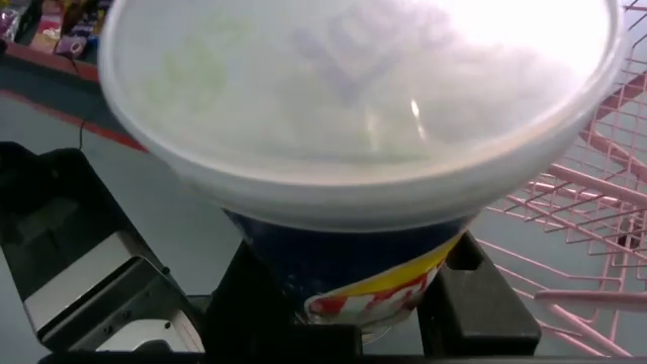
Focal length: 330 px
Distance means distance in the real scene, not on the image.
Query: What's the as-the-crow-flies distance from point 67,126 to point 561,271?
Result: ~190.2 cm
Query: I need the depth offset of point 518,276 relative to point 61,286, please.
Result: ~48.7 cm
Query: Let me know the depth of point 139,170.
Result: ~126.2 cm
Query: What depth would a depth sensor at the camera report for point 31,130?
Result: ~148.7 cm
